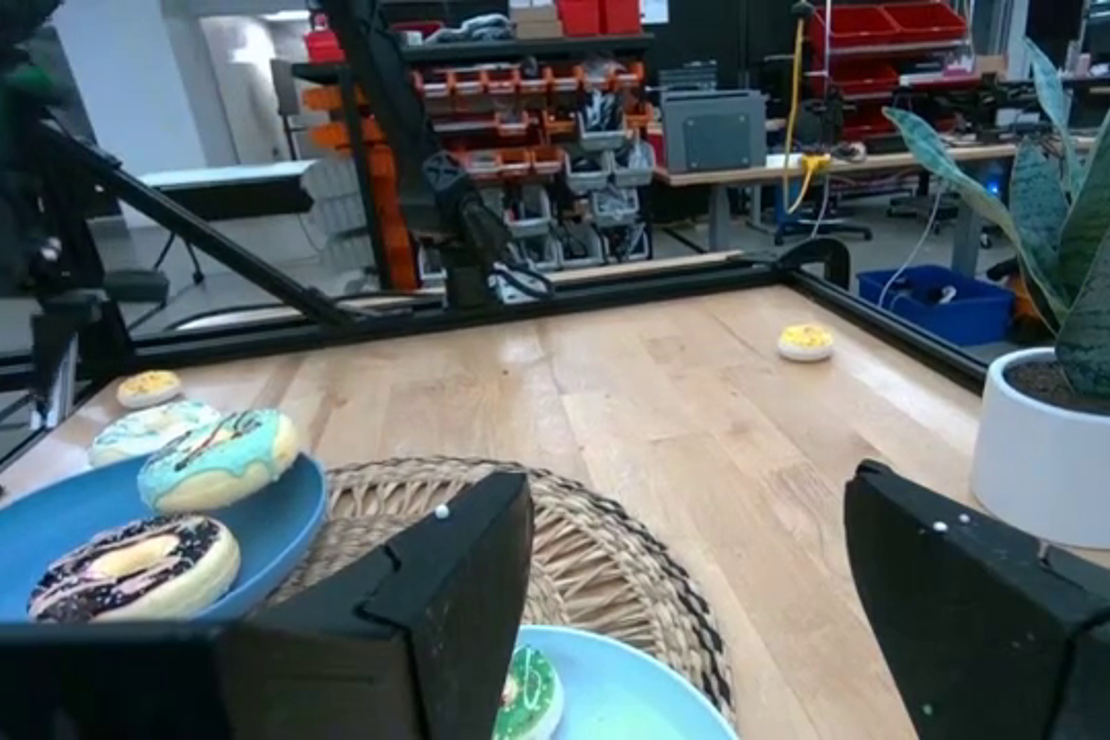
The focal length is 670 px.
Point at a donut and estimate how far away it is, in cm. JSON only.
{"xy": [153, 568], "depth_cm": 30.6}
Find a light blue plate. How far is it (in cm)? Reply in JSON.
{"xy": [15, 541], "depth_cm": 35.4}
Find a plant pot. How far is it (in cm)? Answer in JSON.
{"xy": [1076, 471], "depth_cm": 32.8}
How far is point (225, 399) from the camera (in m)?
0.588
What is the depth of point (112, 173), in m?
0.593
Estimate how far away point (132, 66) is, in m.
3.818
